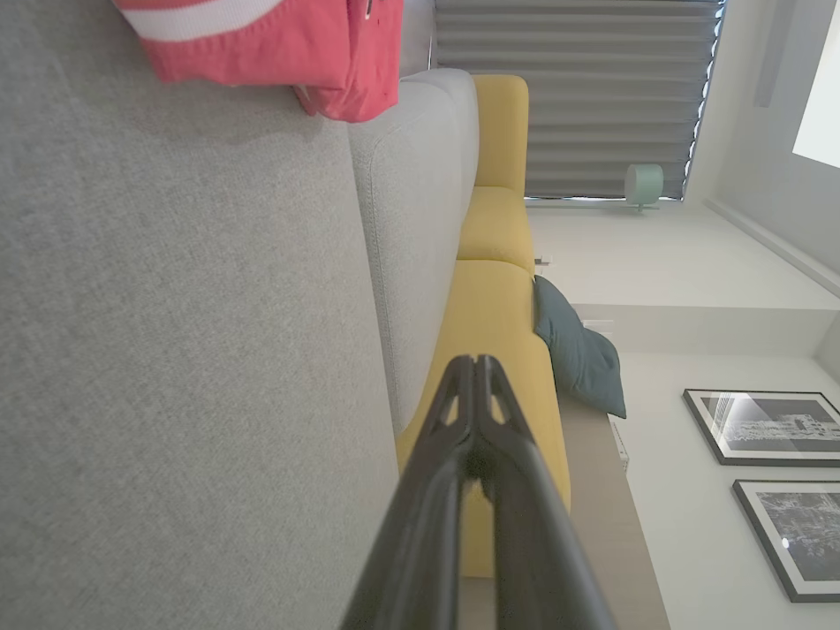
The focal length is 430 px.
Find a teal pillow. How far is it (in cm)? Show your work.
Position in the image: (583, 352)
Edges: (555, 287), (602, 411)
Span in the image = sqrt((602 - 555)**2 + (411 - 287)**2) = 133 px
True span ~ 45.8 cm
Depth = focal length * true span / span in the image = 430 * 45.8 / 133 = 148.1 cm
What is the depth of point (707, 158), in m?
3.53
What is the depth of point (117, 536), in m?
0.14
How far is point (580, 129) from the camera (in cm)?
347.1
